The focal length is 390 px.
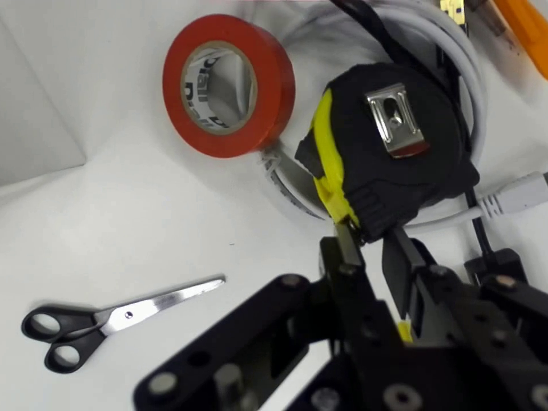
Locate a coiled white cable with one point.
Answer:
(518, 197)

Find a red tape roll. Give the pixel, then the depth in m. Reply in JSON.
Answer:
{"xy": [275, 96], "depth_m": 0.179}

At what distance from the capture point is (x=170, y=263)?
252 mm

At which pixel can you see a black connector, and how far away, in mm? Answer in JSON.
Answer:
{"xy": [495, 267], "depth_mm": 211}

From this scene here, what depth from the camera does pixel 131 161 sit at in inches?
9.29

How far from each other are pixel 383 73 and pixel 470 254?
126 mm

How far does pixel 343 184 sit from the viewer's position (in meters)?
0.157

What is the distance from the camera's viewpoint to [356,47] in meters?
0.200

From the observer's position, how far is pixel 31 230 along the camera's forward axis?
260mm

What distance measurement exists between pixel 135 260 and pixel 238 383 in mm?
187

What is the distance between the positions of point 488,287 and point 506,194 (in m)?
0.107

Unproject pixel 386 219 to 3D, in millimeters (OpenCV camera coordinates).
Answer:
(45, 6, 153)

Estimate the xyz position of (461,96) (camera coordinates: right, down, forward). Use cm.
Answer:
(9.8, -5.7, 19.9)

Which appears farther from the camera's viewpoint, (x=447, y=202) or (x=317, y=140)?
(x=447, y=202)

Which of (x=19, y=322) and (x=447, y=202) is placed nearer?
(x=447, y=202)

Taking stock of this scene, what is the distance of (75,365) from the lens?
0.282 m

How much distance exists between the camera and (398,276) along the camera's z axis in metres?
0.143

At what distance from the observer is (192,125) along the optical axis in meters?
0.199

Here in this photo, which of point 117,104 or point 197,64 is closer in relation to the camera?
point 197,64
